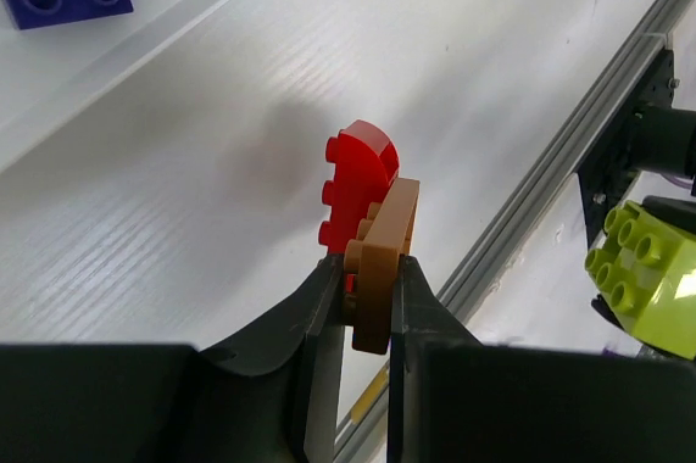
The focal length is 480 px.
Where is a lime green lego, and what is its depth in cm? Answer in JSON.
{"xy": [668, 283], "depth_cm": 13.0}
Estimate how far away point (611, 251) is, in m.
0.162
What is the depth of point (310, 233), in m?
0.239
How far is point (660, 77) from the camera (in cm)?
47.5
